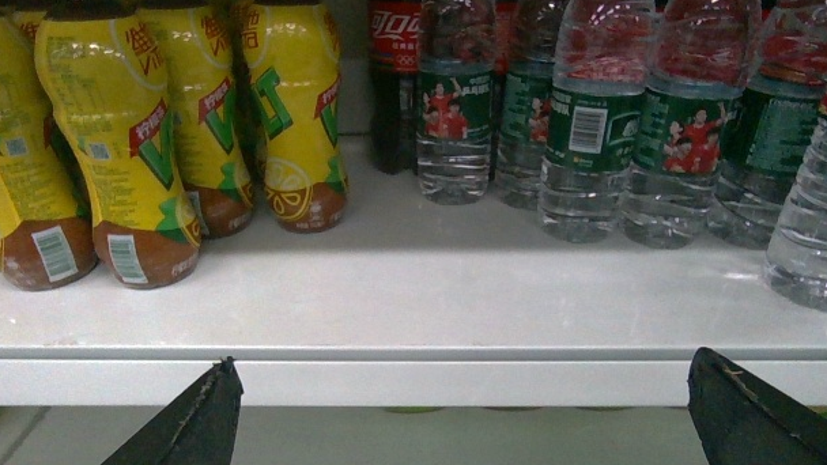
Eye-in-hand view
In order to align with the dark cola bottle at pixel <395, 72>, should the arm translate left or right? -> left
